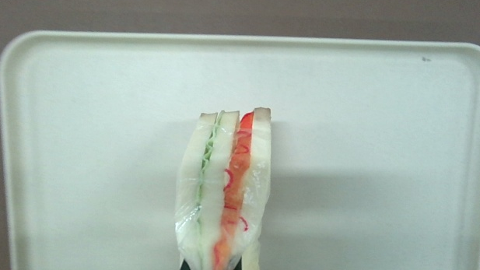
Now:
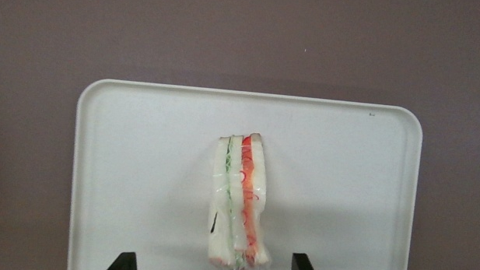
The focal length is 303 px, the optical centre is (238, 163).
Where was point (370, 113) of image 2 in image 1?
[424, 57]
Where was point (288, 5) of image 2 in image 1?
out of view
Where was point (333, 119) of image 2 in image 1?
[371, 69]
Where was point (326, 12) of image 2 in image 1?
out of view
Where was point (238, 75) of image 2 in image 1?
[230, 14]
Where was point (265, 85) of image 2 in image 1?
[271, 27]
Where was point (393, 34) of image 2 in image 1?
out of view
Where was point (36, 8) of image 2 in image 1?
out of view
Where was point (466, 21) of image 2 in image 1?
out of view
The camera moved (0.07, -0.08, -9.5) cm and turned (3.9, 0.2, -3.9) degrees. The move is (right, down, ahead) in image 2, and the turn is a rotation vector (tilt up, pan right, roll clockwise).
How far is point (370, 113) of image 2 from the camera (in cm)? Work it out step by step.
Match in image 1: (424, 57)
Lens distortion: small
With the camera's turn undone = (424, 57) rotated by (-3.9, -0.2, 3.9) degrees = (425, 92)
Disparity in x = 425 − 370 = 55 px
Pixels from centre = 425 − 238 = 187 px
Depth = (focal length × move right − pixels from centre × move ahead) / disparity = (303 × 0.07 − 187 × (-9.5)) / 55 = (21.21 − (-1776.5)) / 55 = 1797.71 / 55 = 32.7 cm
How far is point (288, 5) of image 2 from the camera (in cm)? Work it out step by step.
Match in image 1: out of view, so can't triangulate
Estimated depth ≈ 32.2 cm
